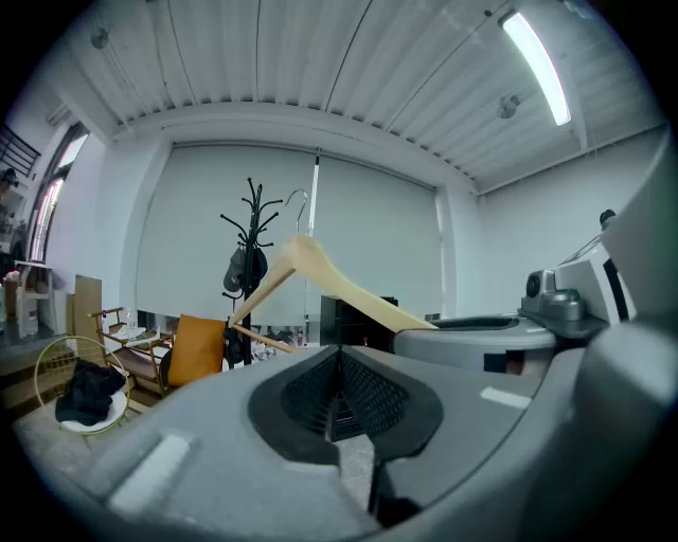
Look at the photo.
measured depth of pixel (422, 134) (centimetres): 147
range to pixel (259, 203) (centimetres): 90
camera depth of pixel (267, 312) (centimetres): 129
